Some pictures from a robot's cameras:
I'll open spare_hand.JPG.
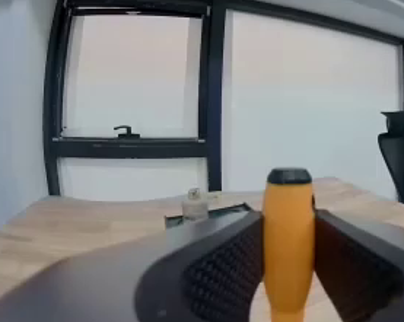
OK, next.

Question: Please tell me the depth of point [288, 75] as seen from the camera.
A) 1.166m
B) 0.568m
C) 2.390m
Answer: A

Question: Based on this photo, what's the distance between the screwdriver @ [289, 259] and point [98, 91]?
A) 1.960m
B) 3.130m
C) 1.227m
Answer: C

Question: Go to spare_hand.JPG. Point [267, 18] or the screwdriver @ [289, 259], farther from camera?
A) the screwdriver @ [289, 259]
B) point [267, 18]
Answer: B

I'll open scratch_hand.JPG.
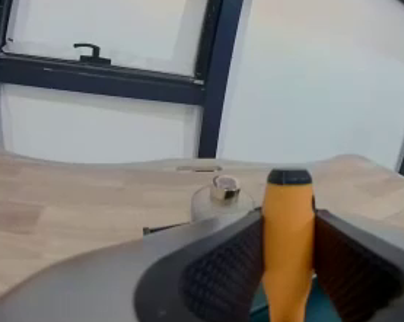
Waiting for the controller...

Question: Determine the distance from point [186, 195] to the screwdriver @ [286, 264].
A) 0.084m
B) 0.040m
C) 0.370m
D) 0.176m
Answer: C

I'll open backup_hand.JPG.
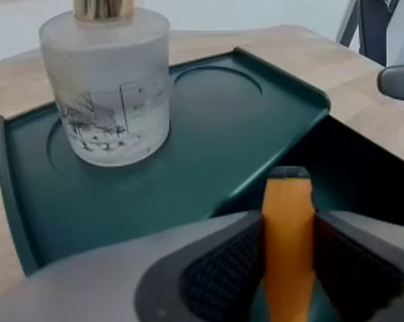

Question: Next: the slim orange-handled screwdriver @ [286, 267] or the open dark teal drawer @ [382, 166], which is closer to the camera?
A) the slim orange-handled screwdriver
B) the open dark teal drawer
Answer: A

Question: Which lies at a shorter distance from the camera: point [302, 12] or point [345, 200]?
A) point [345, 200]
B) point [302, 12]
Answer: A

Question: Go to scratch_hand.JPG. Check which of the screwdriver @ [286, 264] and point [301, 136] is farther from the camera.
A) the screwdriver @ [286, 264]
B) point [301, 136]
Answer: B

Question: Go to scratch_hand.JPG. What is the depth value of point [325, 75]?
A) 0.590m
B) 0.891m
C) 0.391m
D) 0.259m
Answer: B

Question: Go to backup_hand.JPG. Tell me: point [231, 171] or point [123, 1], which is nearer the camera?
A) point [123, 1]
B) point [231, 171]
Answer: A

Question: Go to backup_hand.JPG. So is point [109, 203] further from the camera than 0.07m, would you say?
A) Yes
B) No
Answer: A

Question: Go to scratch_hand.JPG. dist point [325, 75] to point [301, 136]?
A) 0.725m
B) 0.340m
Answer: B

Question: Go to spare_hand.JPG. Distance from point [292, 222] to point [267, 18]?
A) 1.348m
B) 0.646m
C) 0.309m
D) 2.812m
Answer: A

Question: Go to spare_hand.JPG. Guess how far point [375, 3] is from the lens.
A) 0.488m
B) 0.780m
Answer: B

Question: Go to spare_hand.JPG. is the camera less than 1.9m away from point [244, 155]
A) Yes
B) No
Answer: A

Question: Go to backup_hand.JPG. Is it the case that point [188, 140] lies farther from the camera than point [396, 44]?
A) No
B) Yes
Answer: A

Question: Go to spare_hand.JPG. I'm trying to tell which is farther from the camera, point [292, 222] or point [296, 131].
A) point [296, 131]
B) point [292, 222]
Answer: A

